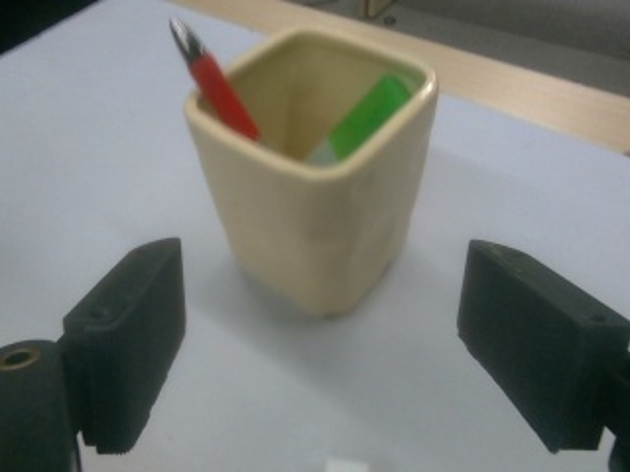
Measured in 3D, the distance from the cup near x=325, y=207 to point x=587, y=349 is 9.6 cm.
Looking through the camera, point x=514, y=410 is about 20.4 cm away.
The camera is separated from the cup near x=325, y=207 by 15.2 cm.
